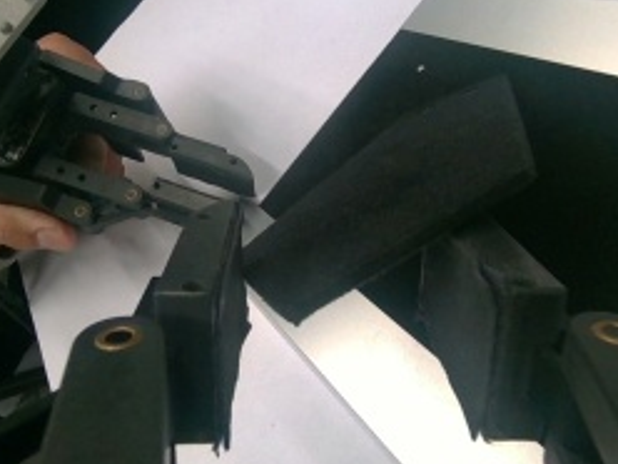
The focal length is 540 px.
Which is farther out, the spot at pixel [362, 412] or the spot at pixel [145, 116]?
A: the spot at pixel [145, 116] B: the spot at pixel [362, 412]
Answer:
A
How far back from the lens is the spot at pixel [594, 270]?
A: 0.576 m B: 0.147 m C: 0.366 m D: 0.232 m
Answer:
B
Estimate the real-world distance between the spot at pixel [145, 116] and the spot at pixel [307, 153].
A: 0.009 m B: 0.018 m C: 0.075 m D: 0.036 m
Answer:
C
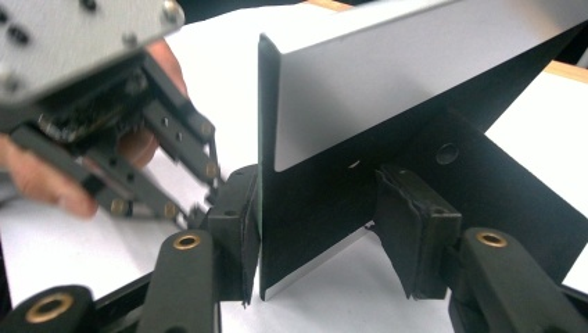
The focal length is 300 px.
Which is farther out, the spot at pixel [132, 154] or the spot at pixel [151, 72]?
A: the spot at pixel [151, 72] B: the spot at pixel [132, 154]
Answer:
B
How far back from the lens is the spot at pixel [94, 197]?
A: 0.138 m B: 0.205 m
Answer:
A
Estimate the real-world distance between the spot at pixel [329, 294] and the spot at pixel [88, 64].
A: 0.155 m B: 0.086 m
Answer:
A
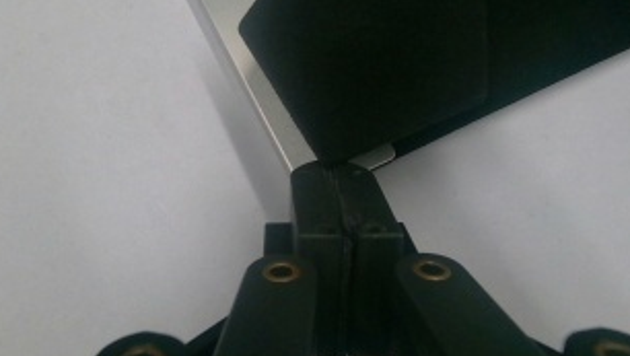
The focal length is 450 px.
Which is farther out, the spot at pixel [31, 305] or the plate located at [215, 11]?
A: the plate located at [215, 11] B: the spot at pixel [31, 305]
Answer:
A
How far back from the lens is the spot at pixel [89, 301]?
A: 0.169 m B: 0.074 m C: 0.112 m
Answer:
C
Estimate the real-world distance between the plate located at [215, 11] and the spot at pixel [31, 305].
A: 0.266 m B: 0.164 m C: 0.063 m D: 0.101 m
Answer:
D
